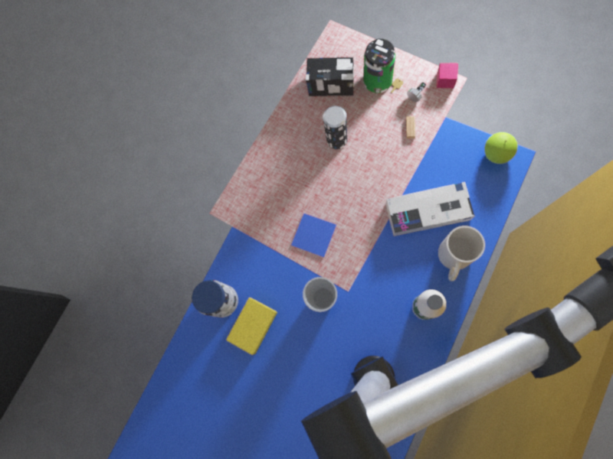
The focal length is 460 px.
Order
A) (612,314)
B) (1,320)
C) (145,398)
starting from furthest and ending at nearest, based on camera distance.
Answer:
1. (1,320)
2. (145,398)
3. (612,314)

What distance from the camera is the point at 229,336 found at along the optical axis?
1060 mm

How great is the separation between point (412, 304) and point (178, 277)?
107.0 cm

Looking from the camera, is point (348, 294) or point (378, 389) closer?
point (378, 389)

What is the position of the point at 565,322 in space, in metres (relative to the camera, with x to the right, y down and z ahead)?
(0.357, 0.128, 0.637)

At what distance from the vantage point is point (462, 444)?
1145mm

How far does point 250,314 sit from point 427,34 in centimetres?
150.1

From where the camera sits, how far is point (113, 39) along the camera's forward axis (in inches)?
83.62

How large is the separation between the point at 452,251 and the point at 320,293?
323mm

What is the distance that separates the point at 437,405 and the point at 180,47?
198.8cm

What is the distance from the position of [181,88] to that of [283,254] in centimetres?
123.2

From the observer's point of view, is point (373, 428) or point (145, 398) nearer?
point (373, 428)

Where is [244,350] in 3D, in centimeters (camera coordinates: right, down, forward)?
(-14.0, 27.6, 105.0)

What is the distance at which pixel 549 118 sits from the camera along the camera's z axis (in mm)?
1810

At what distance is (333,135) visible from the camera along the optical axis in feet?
3.560

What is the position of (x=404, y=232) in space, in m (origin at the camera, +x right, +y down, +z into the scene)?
(0.230, 0.006, 1.081)

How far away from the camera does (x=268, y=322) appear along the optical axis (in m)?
1.058

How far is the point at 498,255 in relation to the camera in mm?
1710

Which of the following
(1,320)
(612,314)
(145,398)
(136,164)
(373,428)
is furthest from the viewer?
(136,164)

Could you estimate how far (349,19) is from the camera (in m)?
2.013

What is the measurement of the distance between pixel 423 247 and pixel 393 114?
35.1cm

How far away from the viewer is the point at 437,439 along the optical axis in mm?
1392
